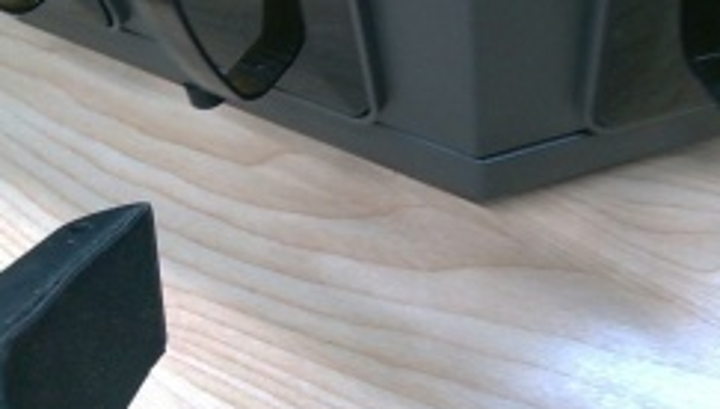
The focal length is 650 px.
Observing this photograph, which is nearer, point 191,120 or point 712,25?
point 712,25

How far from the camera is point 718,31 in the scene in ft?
0.491

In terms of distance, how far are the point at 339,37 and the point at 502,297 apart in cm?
8.7

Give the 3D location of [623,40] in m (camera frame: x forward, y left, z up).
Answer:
(0.145, -0.061, 0.038)

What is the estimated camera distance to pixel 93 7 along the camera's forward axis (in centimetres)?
22.8

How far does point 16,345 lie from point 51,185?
0.647ft

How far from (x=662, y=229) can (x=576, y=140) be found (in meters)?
0.041

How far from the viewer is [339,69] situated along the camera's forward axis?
174mm

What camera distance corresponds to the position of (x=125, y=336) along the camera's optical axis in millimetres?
85

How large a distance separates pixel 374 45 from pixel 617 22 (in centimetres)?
5.8

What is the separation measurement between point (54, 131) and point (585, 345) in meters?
0.212

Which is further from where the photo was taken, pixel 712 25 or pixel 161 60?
pixel 161 60

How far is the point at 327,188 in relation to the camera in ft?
0.722

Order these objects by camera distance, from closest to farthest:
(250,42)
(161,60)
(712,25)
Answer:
(712,25)
(250,42)
(161,60)

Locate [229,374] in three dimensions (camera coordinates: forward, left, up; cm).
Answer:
(18.7, 3.7, -4.9)

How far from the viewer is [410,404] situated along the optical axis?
0.174 meters

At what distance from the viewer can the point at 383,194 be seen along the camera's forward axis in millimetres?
215

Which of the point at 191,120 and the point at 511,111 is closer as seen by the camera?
the point at 511,111

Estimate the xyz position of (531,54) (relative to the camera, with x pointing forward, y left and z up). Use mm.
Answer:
(150, -41, 36)

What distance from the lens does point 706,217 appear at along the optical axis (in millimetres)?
190

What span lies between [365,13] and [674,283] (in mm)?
114

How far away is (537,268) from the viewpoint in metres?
0.190

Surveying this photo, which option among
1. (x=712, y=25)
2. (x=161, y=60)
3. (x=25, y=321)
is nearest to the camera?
(x=25, y=321)
